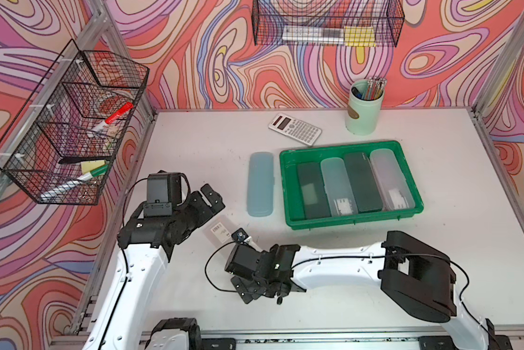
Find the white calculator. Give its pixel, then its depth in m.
(305, 133), 1.150 m
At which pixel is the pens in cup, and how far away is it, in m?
(375, 86), 1.062 m
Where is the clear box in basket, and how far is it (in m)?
(295, 34), 0.832 m
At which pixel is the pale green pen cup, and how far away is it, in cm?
(363, 117), 109.9 cm
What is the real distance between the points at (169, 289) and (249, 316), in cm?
20.8
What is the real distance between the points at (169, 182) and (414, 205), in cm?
64.5
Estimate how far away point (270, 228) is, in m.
0.93
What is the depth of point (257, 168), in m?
1.07
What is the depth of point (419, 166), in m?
1.08
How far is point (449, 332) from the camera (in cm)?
60.0
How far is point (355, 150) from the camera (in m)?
1.05
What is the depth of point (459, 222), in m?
0.96
